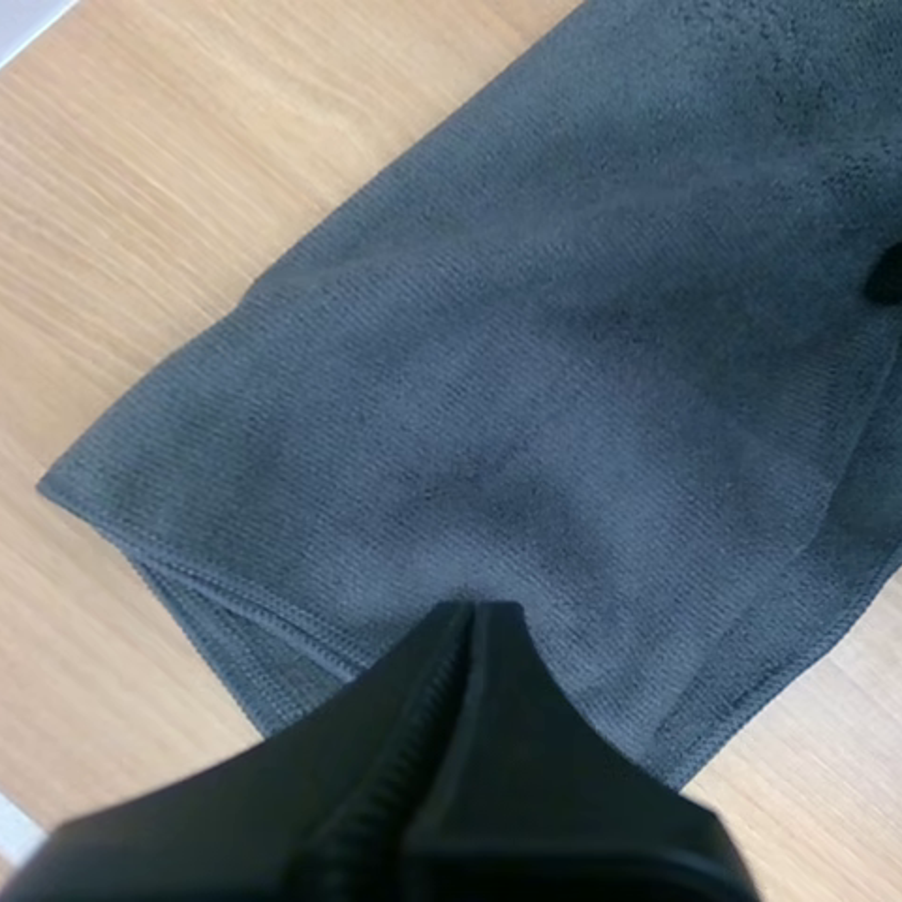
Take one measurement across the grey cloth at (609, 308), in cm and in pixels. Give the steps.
Real span ≈ 19.6 cm
Opposite edges: (443, 127), (872, 595)
Span in the image = √((872 - 443)² + (595 - 127)²) = 635 px
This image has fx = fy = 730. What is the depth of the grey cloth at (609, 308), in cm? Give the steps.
Depth = focal length · real span / span in the image = 730 · 19.6 / 635 = 22.5 cm
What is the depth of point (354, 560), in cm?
20.9
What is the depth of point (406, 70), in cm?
23.6
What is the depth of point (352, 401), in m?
0.210
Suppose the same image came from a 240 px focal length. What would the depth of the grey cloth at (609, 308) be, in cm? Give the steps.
Depth = focal length · real span / span in the image = 240 · 19.6 / 635 = 7.4 cm
